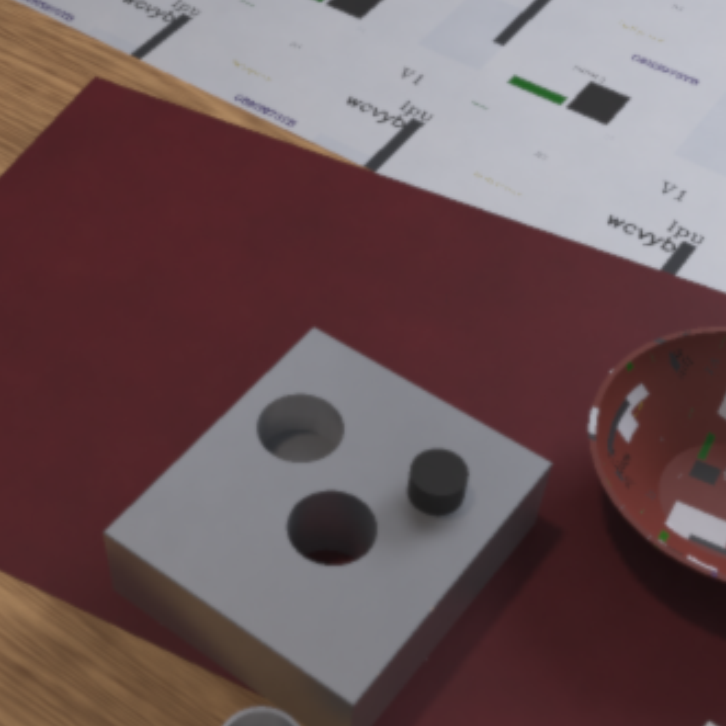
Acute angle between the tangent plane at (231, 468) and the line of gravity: 90 deg
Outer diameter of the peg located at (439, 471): 2.2cm
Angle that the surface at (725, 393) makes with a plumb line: 46 deg
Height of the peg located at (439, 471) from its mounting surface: 1.4cm
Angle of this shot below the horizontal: 49 deg
